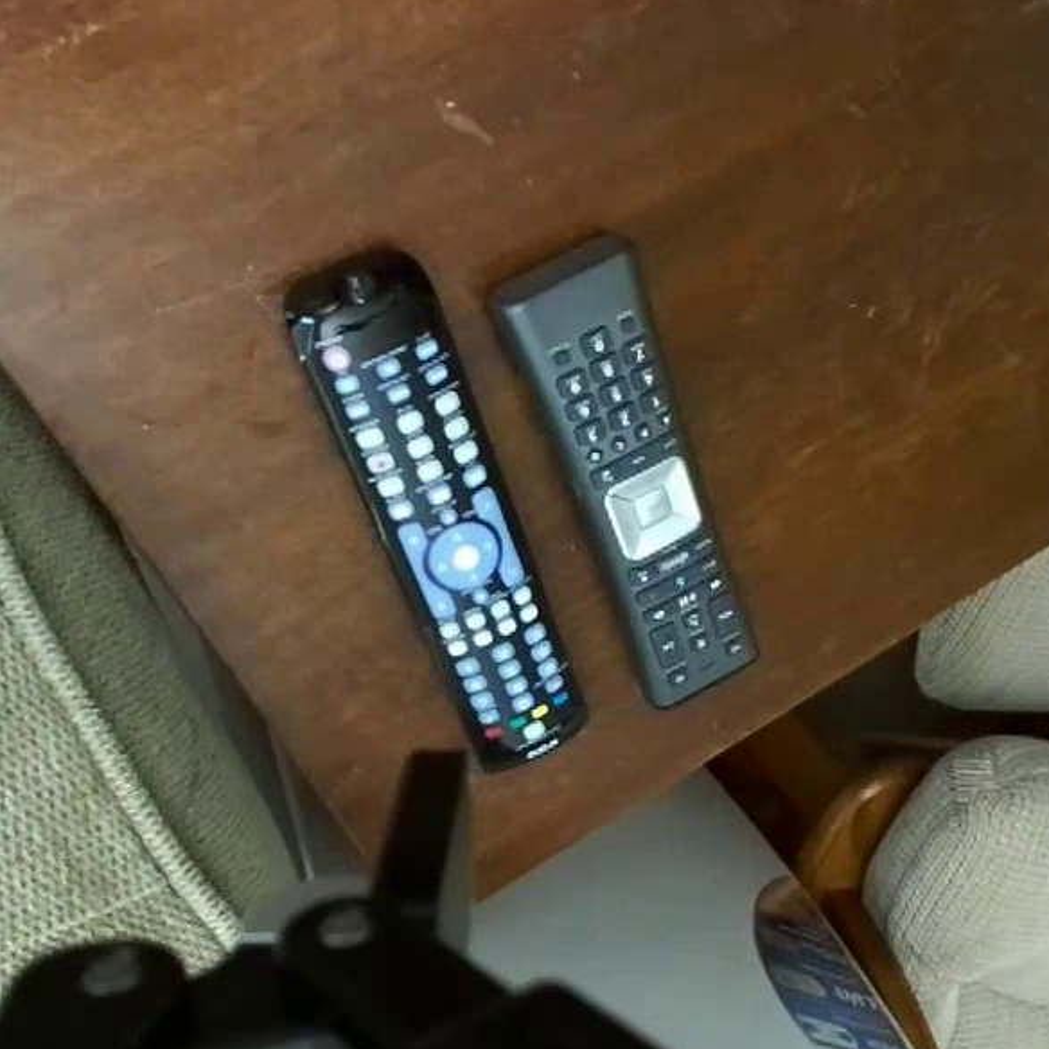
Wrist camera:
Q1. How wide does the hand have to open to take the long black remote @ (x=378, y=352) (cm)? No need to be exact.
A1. 5

